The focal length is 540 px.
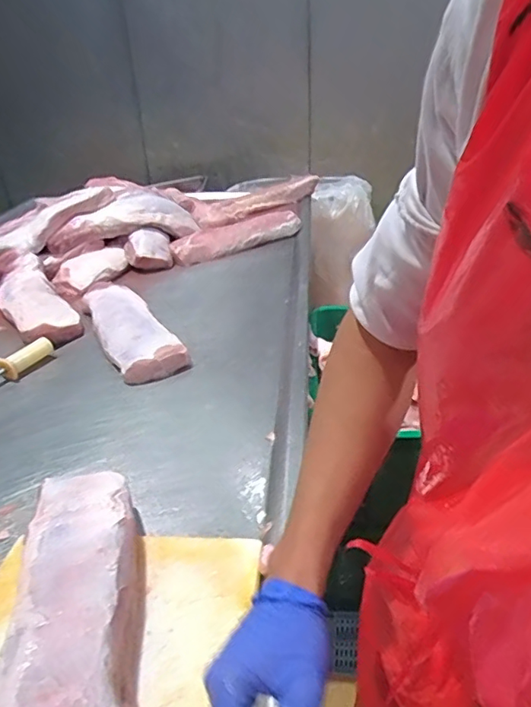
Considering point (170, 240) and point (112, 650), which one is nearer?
point (112, 650)

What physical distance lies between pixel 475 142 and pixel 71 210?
1509 millimetres

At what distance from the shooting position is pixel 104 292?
1.288 m

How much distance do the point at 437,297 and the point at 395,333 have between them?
0.148 metres

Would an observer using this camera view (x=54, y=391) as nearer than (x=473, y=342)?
No

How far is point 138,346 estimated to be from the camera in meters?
1.044

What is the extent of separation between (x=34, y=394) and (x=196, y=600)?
2.010ft

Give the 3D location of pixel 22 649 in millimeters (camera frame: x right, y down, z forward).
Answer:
(-210, 256, 466)

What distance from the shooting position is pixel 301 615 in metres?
0.387

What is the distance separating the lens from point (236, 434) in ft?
2.793

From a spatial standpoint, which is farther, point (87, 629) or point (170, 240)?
point (170, 240)

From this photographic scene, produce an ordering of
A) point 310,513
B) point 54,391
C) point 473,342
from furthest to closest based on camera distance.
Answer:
point 54,391 > point 310,513 > point 473,342

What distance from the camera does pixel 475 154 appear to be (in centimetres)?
25.2

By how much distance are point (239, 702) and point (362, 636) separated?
0.258 metres

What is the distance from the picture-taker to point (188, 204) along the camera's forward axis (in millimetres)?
1966

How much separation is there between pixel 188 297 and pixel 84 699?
100.9 centimetres

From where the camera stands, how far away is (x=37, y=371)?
3.552 feet

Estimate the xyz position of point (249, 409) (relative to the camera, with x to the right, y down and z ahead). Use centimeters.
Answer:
(-2.8, 9.4, 90.8)

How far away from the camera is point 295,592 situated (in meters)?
0.399

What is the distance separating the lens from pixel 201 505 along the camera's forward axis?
0.724 m

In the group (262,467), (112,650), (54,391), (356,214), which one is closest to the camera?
(112,650)

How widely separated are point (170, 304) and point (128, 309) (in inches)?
4.69

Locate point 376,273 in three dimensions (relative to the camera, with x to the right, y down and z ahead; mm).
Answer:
(86, -63, 422)
